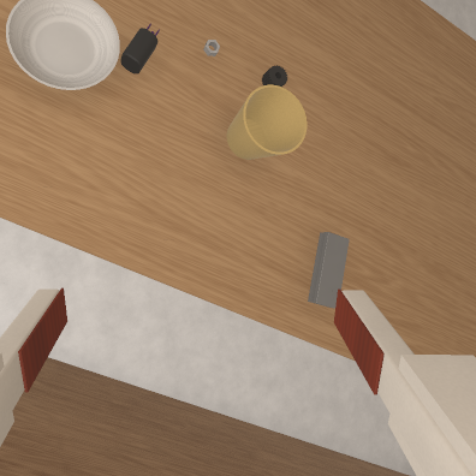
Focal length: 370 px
Operator check: the point at (250, 238) left or right of TCP?
right
Does the end effector have to travel left to line up with the block?
No
Checking: how far is the bowl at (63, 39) from my camera right now in mm? Leave out the unit.
466
Which one's closer to the fingers, the point at (233, 249) or the cup?
point at (233, 249)
Estimate how far the plug sits to the left or right of the gripper tips. Give it in mm.
left 75
